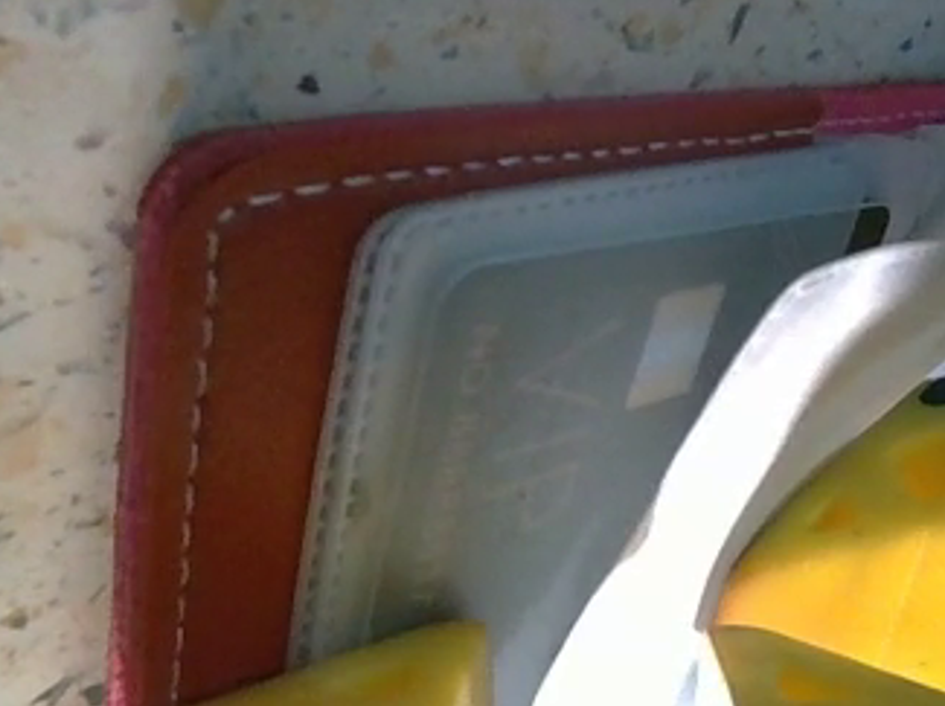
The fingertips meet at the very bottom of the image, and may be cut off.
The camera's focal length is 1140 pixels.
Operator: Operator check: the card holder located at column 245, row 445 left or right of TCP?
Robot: left
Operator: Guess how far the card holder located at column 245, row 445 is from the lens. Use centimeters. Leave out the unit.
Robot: 6.9
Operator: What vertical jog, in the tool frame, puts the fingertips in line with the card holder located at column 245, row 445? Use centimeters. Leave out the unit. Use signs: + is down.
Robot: -3.2
